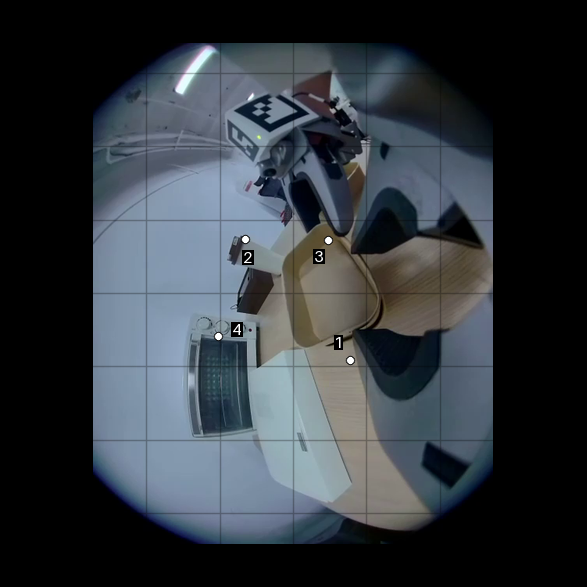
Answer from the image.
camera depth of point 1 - 0.16 m
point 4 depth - 0.35 m
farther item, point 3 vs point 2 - point 2
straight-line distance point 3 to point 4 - 0.44 m
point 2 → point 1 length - 0.38 m
